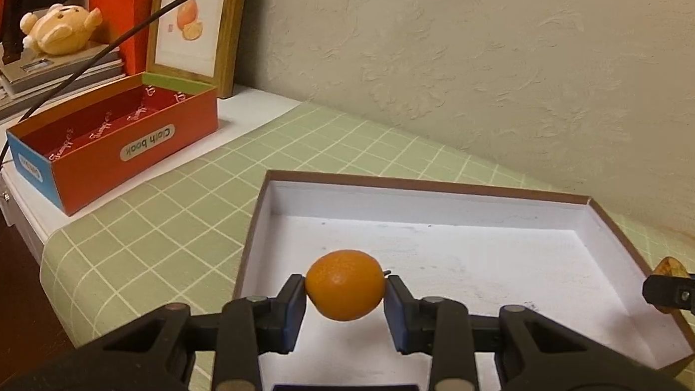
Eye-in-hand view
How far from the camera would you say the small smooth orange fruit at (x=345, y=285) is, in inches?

5.4 in

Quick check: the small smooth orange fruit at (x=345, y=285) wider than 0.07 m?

No

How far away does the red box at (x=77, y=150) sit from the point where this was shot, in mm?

275 mm

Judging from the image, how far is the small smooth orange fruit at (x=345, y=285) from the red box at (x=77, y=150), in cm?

29.6 cm

